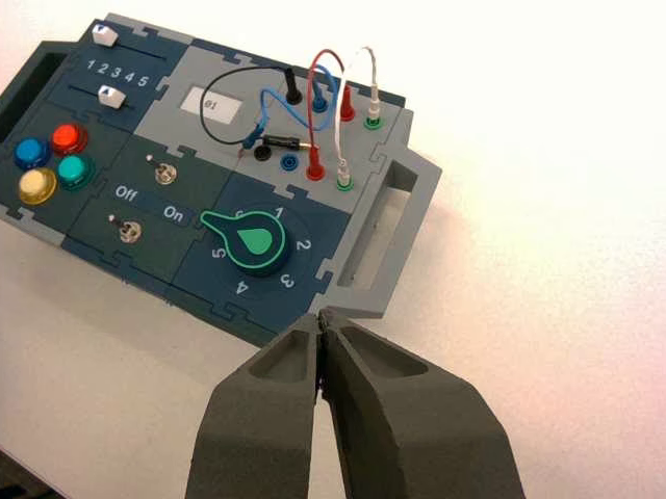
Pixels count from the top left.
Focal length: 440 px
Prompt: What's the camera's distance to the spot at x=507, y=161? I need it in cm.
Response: It's roughly 39.5 cm from the lens.

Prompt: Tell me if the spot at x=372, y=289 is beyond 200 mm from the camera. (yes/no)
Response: Yes.

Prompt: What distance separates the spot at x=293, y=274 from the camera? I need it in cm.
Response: 30.8 cm.

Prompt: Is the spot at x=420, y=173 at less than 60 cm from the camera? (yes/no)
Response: Yes.

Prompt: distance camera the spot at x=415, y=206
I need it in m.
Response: About 0.321 m from the camera.

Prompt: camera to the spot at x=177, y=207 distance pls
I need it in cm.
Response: It's 33.1 cm away.

